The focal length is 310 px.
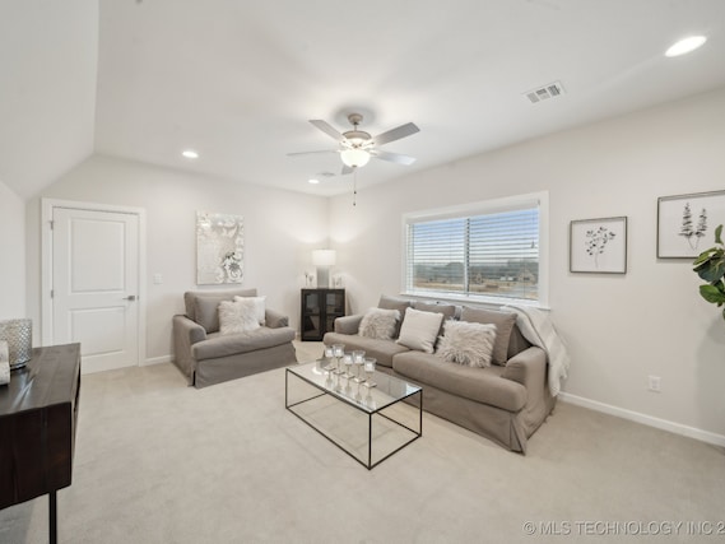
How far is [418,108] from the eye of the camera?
103 inches

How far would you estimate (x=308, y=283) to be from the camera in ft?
18.2

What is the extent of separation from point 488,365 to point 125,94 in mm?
3657

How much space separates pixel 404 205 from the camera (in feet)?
15.1

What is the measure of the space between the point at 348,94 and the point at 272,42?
69 centimetres

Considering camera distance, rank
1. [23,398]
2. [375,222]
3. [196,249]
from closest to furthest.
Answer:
[23,398]
[196,249]
[375,222]

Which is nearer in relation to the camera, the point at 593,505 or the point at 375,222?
the point at 593,505

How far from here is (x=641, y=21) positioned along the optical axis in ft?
5.68

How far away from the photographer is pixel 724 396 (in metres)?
2.43

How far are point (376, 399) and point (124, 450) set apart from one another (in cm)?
184

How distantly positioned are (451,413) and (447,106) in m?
2.53

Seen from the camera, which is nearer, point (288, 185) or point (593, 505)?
point (593, 505)

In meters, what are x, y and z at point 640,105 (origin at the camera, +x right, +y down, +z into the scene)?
(2.21, -1.33, 2.64)

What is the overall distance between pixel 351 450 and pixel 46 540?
165cm

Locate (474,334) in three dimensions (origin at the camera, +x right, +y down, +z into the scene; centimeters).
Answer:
(101, 57, 292)

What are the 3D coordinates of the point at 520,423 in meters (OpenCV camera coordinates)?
(1.12, 1.09, 2.32)

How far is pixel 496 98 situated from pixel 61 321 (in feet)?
15.9

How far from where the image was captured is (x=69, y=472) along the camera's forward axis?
1.34 metres

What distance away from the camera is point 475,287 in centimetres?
400

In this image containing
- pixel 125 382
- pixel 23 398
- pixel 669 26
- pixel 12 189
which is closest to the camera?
pixel 23 398

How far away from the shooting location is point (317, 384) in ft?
8.47

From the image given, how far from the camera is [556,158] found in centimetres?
317

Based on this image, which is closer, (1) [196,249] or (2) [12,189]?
(2) [12,189]
